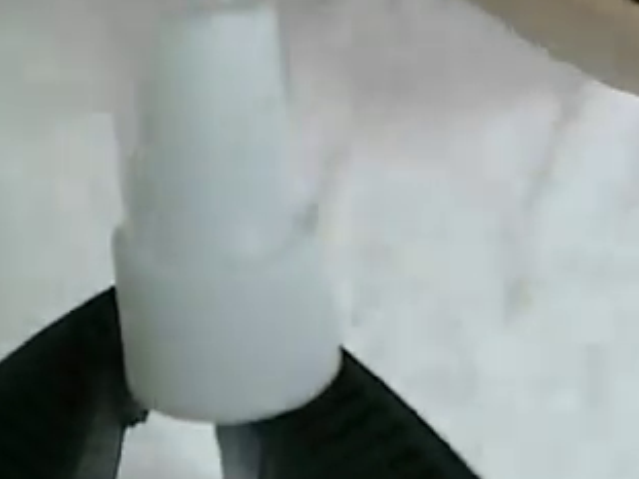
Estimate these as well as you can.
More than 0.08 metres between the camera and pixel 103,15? Yes.
